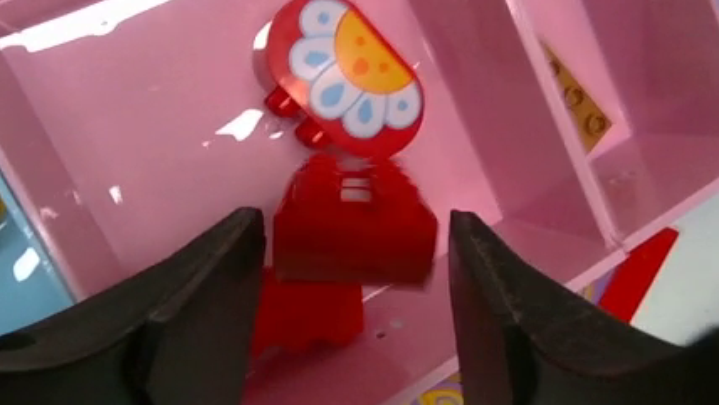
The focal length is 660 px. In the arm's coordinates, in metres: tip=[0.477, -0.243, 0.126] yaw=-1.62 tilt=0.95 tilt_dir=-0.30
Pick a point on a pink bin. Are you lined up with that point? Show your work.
Pink bin: at (93, 17)
Where the gripper would land if lowered vertically: (330, 217)
Error right in the picture ≈ -0.064 m
Error up in the picture ≈ 0.065 m
Picture right, in the arm's axes = (cos(yaw), sin(yaw)) = (cos(-1.62), sin(-1.62)) = (-0.049, -0.999)
Picture up, in the arm's axes = (-sin(yaw), cos(yaw)) = (0.999, -0.049)
Move = error right × picture right + error up × picture up = -0.064 × (-0.049, -0.999) + 0.065 × (0.999, -0.049) = (0.068, 0.061) m
Goal = tip + move = (0.477, -0.243) + (0.068, 0.061) = (0.545, -0.182) m
Distance to move = √(0.068² + 0.061²) = 0.091 m
Lined up (within 0.02 m)? 0.091 ≥ 0.02, so no
